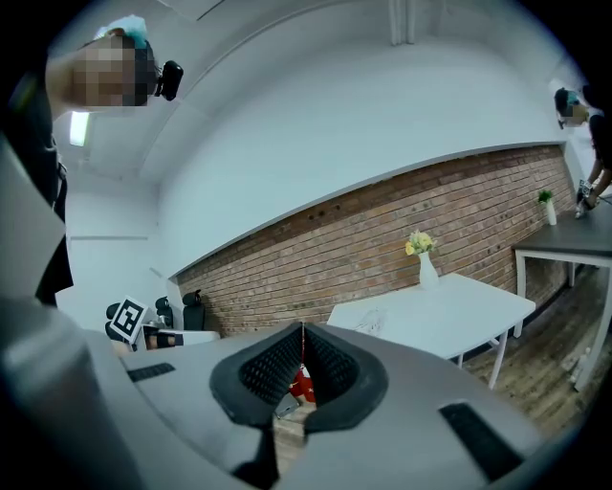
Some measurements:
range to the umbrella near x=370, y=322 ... 19.6 in.
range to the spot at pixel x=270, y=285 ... 43.0 in.
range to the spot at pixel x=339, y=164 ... 29.9 in.
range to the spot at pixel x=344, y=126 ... 28.9 in.
